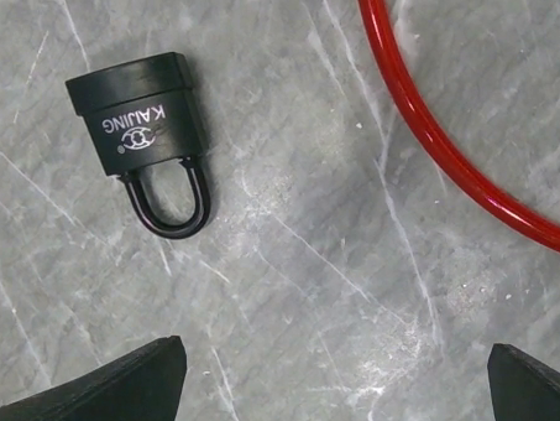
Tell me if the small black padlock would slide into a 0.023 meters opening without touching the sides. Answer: No
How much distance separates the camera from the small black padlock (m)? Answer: Approximately 0.254 meters
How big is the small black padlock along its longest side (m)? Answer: Approximately 0.087 meters
